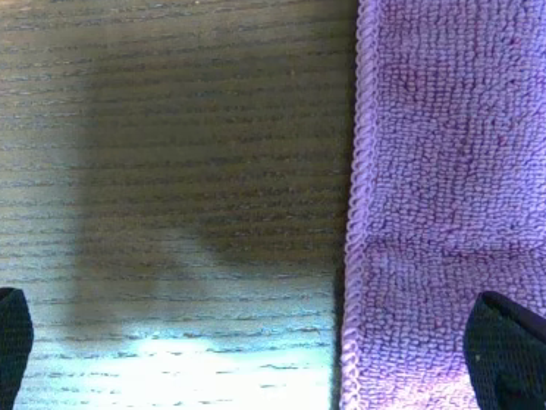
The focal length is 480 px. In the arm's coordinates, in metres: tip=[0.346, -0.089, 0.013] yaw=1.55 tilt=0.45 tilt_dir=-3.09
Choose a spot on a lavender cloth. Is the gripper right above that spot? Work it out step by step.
Lavender cloth: at (530, 197)
Where the gripper would land: (242, 280)
Offset right in the image ≈ 0.070 m
Offset up in the image ≈ 0.021 m
Image right, in the arm's axes = (cos(yaw), sin(yaw)) = (cos(1.55), sin(1.55)) = (0.021, 1.000)
Image up, in the arm's axes = (-sin(yaw), cos(yaw)) = (-1.000, 0.021)
Move = offset right × image right + offset up × image up = 0.070 × (0.021, 1.000) + 0.021 × (-1.000, 0.021) = (-0.020, 0.070) m
New position = tip + move = (0.346, -0.089) + (-0.020, 0.070) = (0.326, -0.019) m
Distance to move = √((-0.020)² + 0.070²) = 0.073 m
Lined up (within 0.02 m)? 0.073 ≥ 0.02, so no
